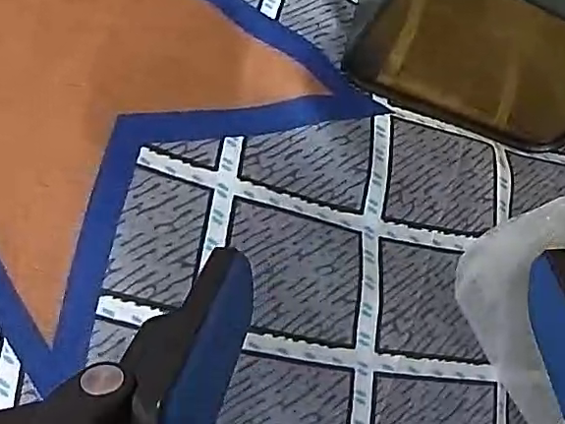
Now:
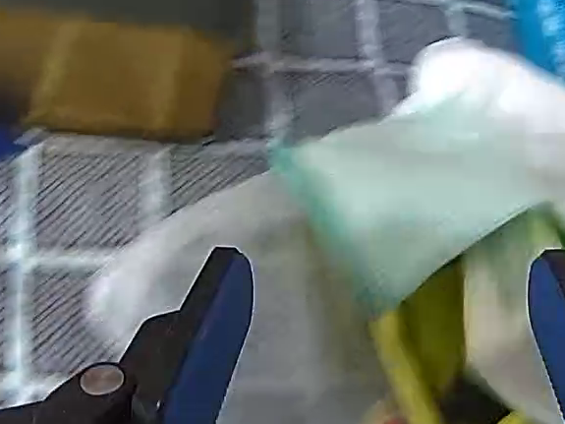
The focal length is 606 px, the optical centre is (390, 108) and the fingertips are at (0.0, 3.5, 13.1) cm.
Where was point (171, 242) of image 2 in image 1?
[523, 238]
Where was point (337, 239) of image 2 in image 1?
out of view
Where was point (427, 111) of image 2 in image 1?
out of view
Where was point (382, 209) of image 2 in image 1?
out of view
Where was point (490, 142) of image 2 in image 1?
out of view
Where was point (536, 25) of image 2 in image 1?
out of view
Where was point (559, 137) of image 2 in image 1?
out of view
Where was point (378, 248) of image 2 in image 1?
out of view
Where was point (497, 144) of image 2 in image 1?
out of view
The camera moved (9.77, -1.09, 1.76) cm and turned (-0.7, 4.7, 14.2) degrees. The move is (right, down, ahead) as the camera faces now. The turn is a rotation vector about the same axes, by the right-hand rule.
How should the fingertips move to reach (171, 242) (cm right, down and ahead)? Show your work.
Same point in image 1: (523, 238)
Lens distortion: noticeable, but triangulation still works here
With the camera's turn undone = (523, 238) rotated by (0.7, -4.7, -14.2) degrees = (498, 198)
Disparity in x = 498 - 171 = 327 px
Pixels from centre = 498 - 390 = 108 px
Depth = (focal length * move right - pixels from centre * move ahead) / disparity = (606 * 9.77 - 108 * 1.76) / 327 = (5920.62 - 190.08) / 327 = 5730.54 / 327 = 17.5 cm
Right of the camera ~ -6.7 cm
Down from the camera ~ 4.1 cm
From the fingertips = (right, down, depth) - fingertips = (-6.7, 4.1, 17.5) - (0.0, 3.5, 13.1) = (-6.7, 0.6, 4.4) cm
Is that point where the fingertips would close? no
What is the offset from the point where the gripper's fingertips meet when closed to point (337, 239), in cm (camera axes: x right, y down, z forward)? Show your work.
Same point in image 1: out of view, so can't triangulate
Estimated depth ~ 14.9 cm
Right of the camera = (x - centre x) * depth / focal length = (337 - 390) * 14.9 / 606 = -1.3 cm
Down from the camera = (y - centre y) * depth / focal length = (239 - 108) * 14.9 / 606 = 3.2 cm
From the fingertips = (right, down, depth) - fingertips = (-1.3, 3.2, 14.9) - (0.0, 3.5, 13.1) = (-1.3, -0.3, 1.8) cm
Is that point where the fingertips would close? no
